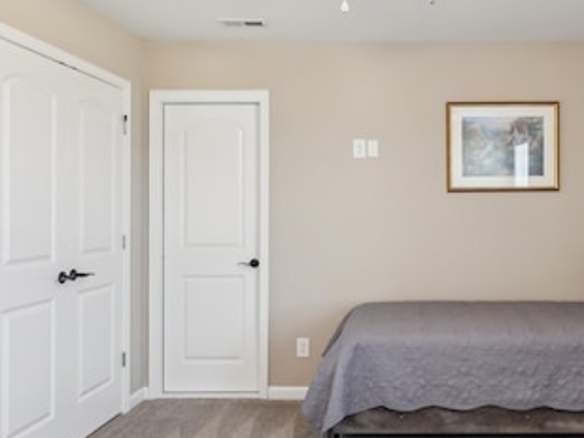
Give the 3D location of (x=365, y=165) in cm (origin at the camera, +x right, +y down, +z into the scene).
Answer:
(52, -37, 375)

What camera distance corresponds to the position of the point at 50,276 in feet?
9.81

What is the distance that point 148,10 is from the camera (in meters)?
3.27

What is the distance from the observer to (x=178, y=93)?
3.89m

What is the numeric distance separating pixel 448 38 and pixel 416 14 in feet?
1.76

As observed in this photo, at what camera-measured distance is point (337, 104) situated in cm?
376

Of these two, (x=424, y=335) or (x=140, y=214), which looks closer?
(x=424, y=335)

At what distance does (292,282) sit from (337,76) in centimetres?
144

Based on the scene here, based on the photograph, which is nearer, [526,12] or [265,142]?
[526,12]

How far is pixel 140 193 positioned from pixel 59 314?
1.05 metres

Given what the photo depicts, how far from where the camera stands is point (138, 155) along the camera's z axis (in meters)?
3.85

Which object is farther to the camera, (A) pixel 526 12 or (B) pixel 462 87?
(B) pixel 462 87

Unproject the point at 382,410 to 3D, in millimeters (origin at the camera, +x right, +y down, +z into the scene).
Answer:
(477, 974, 2847)

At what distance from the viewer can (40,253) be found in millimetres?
2910

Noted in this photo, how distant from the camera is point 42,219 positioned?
291cm

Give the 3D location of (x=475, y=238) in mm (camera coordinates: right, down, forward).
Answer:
(1260, 135, 3654)

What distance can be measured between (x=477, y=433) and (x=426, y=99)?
211cm

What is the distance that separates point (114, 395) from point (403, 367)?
1.85 metres

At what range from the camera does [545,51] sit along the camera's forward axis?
3529mm

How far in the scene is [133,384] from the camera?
12.6 feet

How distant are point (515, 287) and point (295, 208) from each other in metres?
1.59
